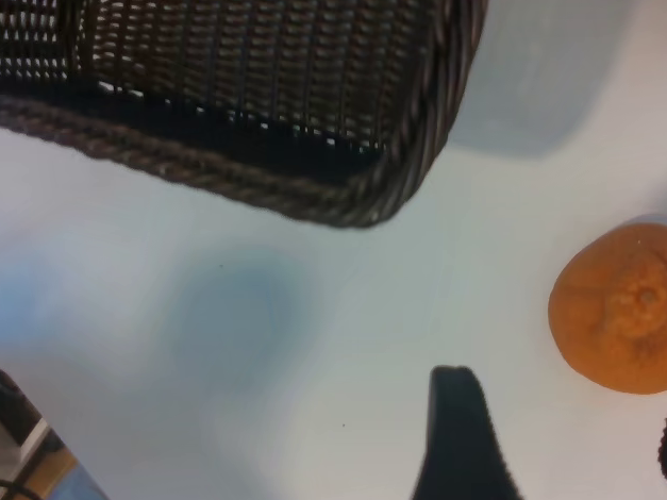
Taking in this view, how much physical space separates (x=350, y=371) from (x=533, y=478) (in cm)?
12.8

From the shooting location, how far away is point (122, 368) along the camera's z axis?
0.44 m

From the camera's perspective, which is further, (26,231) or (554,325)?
(26,231)

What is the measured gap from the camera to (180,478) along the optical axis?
1.307 ft

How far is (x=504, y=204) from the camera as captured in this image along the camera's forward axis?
14.24 inches

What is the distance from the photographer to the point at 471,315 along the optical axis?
1.178 feet

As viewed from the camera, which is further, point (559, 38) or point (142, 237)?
point (142, 237)

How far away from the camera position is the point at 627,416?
0.32m

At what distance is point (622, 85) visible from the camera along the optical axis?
1.112 ft

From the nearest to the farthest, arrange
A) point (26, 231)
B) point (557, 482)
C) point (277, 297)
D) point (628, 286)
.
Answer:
1. point (628, 286)
2. point (557, 482)
3. point (277, 297)
4. point (26, 231)

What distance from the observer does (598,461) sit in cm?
32.0

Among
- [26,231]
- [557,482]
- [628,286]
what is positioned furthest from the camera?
[26,231]

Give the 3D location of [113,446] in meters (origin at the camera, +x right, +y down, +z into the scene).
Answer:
(-0.165, 0.147, 0.421)

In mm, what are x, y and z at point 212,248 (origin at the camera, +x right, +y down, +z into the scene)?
(-98, -1, 441)

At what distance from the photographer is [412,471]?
1.154 feet

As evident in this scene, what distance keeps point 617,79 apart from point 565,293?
145 mm

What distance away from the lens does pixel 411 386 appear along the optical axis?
363 millimetres

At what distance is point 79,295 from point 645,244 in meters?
0.42

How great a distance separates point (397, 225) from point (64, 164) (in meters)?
0.33

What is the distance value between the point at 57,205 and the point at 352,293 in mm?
297

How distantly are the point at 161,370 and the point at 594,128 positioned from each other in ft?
1.15

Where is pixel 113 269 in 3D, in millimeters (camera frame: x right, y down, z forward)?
(-186, 16, 467)
